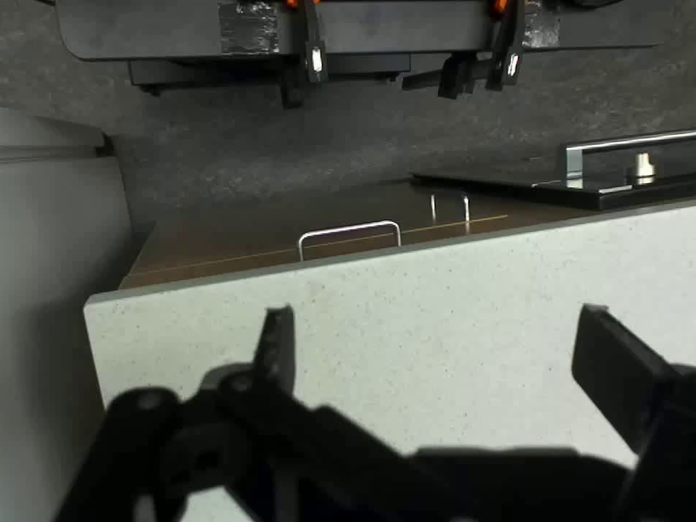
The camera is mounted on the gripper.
how far is it the surface at column 48, row 37 to the surface at column 195, row 407
[A] 415.5 inches [B] 205.3 inches [C] 101.4 inches [D] 50.1 inches
D
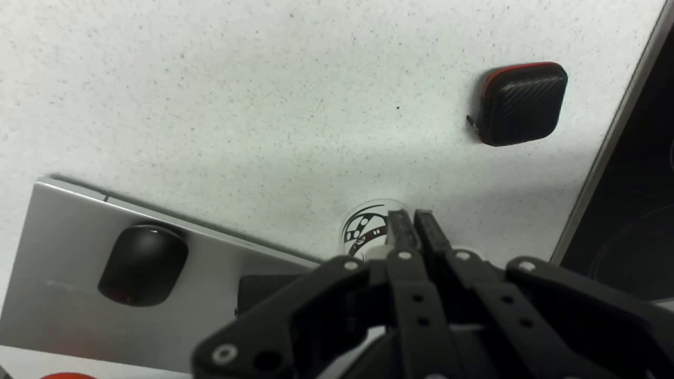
how far is it the surface at column 525, row 198 to the surface at column 175, row 110
[A] 4.4 inches [B] 8.0 inches [C] 2.4 inches [D] 14.8 inches
D
